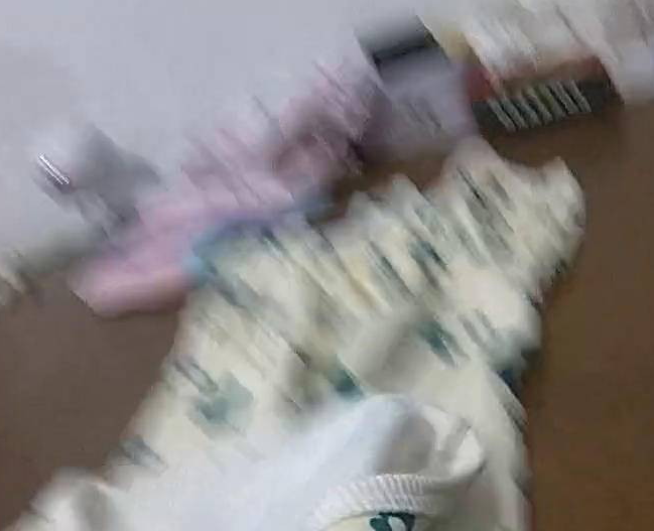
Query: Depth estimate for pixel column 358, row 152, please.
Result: The camera is 62.4 cm from pixel column 358, row 152.
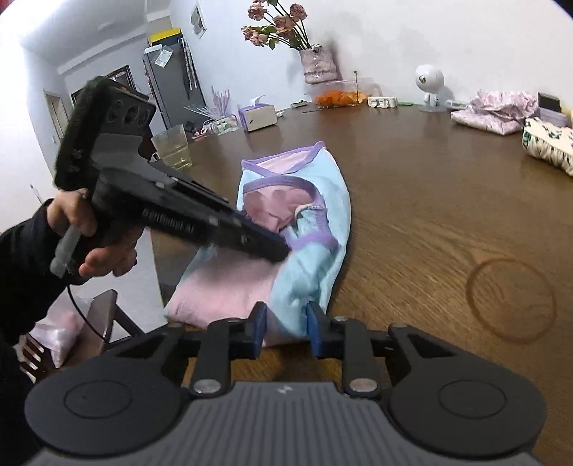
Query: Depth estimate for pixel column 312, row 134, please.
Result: The camera is 56.1 cm from pixel column 312, row 134.
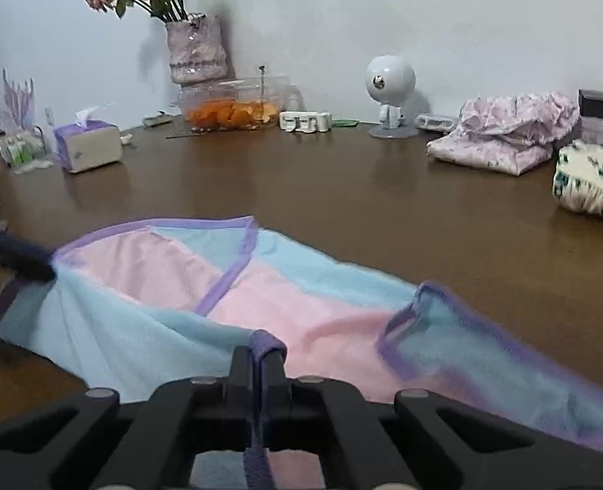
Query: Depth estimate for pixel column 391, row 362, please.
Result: The camera is 25.6 cm from pixel column 391, row 362.
